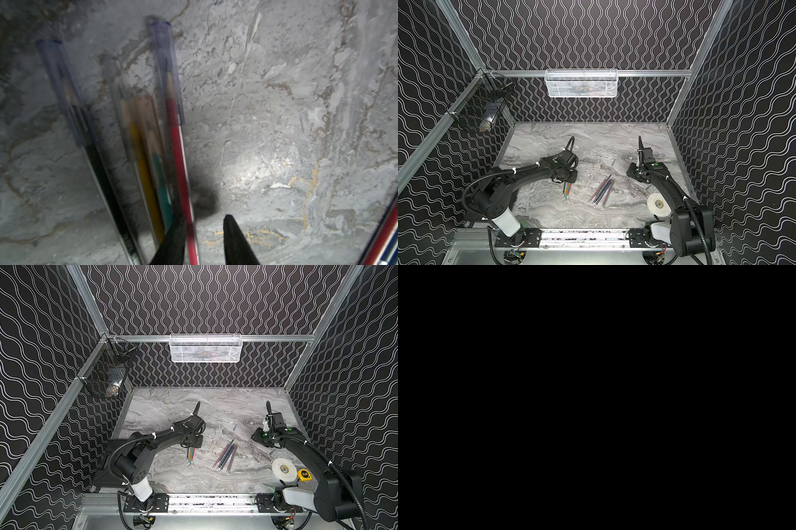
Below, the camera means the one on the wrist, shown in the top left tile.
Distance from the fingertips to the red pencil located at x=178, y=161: 1.6 inches.
